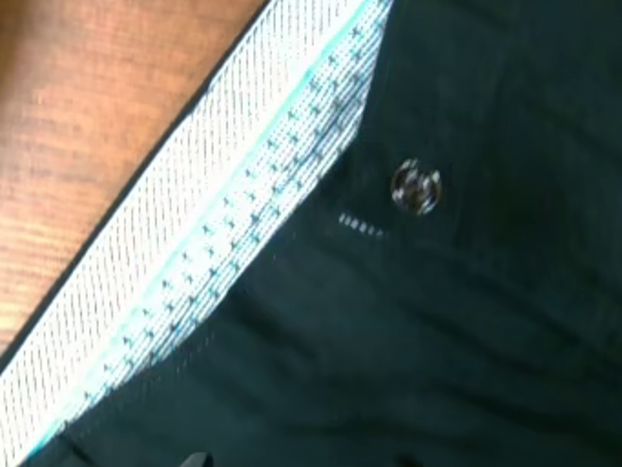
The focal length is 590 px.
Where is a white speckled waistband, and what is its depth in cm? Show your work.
Pixel: (217, 254)
Opposite edges: (86, 249), (194, 329)
Size in pixels = √((194 − 86)² + (329 − 249)²) = 134 px
Real size ≈ 3.9 cm
Distance from the camera = focal length × real size ÷ size in pixels = 590 × 3.9 ÷ 134 = 17.2 cm
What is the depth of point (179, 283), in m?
0.174
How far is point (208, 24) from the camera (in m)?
0.163
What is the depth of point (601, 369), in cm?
20.6
